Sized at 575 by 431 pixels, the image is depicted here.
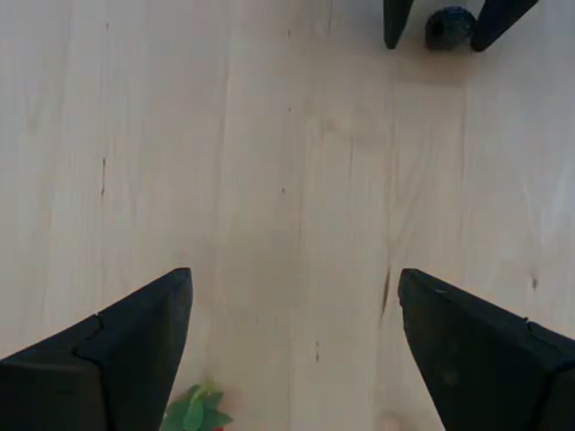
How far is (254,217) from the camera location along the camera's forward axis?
21.7 centimetres

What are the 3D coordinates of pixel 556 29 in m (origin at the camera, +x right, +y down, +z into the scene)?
(0.163, -0.114, 0.252)

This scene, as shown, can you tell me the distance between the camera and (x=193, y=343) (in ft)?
0.68

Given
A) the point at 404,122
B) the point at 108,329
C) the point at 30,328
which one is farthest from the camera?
the point at 404,122

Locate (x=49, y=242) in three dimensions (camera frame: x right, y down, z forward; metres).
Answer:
(-0.129, 0.015, 0.199)

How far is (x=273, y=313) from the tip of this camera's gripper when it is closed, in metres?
0.11

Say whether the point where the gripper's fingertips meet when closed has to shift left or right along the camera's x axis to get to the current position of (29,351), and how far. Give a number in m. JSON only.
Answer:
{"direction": "left", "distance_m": 0.042}

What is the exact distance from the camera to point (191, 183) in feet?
0.70

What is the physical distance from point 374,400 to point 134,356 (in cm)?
18.5

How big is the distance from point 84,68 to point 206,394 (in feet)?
0.63

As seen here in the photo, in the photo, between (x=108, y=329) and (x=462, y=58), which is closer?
(x=108, y=329)

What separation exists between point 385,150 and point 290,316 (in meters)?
0.11

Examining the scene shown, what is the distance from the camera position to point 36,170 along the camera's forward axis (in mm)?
201

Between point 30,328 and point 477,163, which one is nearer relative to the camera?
point 30,328

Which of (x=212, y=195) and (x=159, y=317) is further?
(x=212, y=195)

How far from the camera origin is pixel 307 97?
0.23 meters

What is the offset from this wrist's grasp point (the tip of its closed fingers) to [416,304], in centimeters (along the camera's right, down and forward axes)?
(2.9, 0.0, -2.0)

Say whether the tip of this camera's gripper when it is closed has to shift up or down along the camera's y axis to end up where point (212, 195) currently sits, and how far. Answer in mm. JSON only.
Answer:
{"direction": "up", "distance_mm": 31}

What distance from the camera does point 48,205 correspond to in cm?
20.0

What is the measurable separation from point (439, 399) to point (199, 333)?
148 mm

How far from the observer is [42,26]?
0.21m

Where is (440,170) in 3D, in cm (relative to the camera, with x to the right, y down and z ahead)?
(8.8, -2.6, 23.4)

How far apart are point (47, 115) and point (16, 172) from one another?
0.118 feet

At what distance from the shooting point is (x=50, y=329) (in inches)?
7.71

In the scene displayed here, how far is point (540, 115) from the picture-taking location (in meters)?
0.25

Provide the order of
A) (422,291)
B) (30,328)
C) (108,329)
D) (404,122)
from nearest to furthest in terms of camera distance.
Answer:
(108,329)
(422,291)
(30,328)
(404,122)

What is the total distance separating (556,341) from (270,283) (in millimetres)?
157
